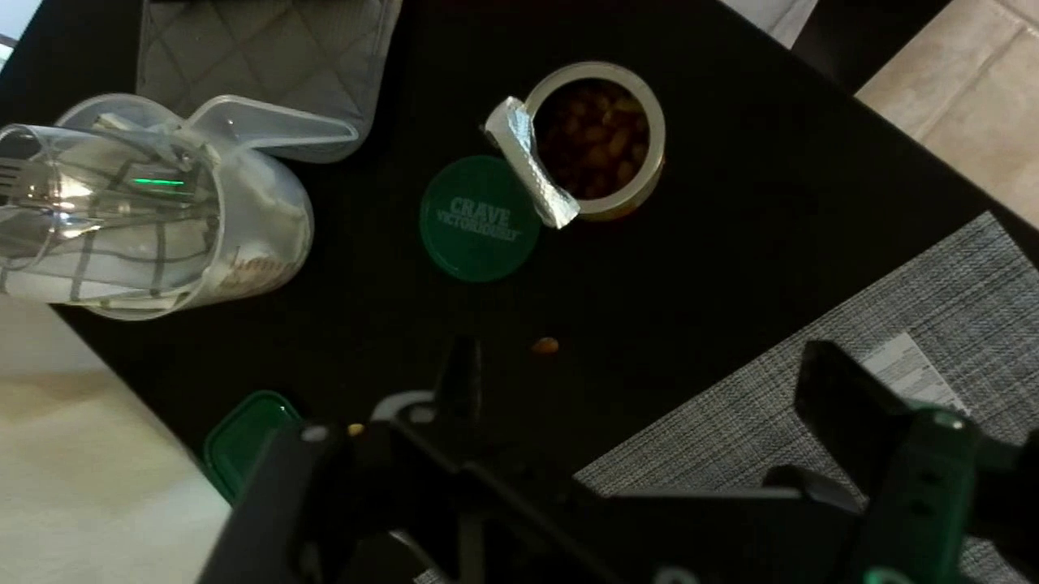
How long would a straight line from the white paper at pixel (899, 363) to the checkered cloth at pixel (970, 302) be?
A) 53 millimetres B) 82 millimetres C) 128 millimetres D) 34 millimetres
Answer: A) 53 millimetres
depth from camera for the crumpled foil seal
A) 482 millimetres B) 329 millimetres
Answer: B) 329 millimetres
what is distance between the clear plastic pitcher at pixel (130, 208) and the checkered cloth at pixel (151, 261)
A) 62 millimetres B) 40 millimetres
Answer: B) 40 millimetres
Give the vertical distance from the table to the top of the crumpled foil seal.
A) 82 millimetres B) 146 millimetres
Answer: A) 82 millimetres
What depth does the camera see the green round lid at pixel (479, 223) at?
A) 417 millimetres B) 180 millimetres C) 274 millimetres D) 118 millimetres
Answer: A) 417 millimetres
